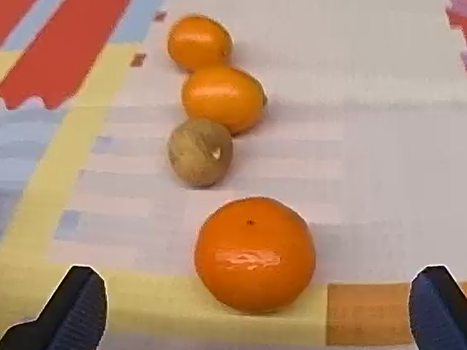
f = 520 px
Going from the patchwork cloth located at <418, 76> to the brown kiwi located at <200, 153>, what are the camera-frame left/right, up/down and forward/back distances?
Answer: Left: 10.8 centimetres; down: 3.8 centimetres; back: 5.8 centimetres
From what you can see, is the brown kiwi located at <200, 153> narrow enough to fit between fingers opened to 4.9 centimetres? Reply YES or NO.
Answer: YES
